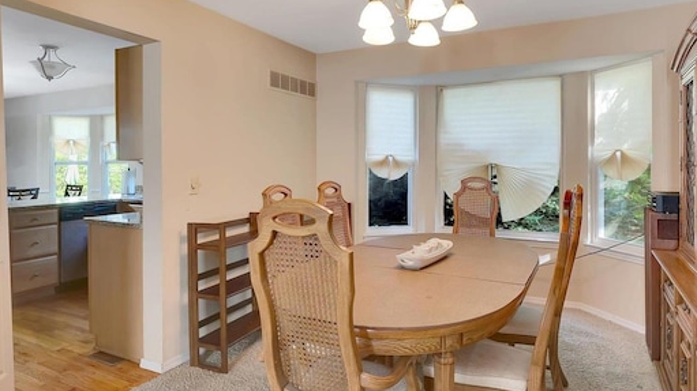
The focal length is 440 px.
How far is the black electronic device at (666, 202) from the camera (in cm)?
268.3
